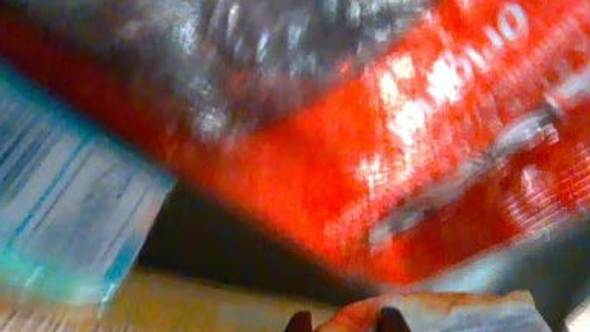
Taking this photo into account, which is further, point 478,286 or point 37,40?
point 478,286

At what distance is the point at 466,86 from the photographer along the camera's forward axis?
117mm

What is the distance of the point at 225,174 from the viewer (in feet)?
0.423

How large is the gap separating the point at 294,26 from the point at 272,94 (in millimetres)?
17

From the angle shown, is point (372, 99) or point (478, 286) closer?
point (372, 99)

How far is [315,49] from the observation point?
0.113 m

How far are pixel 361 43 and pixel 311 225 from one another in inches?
2.04

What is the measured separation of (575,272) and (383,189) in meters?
0.065

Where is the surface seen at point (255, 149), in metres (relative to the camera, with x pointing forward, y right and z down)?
(0.126, -0.009, -0.004)

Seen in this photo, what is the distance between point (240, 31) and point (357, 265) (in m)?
0.074

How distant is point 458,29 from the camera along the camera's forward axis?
0.110 metres

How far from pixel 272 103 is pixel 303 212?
32 millimetres

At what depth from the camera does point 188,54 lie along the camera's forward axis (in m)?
0.113

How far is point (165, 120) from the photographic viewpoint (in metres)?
0.121

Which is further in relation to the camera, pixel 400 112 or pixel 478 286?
pixel 478 286

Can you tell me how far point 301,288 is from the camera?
0.150m

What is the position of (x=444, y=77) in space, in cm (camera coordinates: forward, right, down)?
(11.6, 3.6, -2.1)

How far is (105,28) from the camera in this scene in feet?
0.360

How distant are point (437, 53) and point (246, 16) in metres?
0.044

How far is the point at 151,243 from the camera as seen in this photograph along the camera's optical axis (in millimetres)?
140

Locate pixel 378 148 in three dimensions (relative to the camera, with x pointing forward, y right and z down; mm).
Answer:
(126, 22, -5)
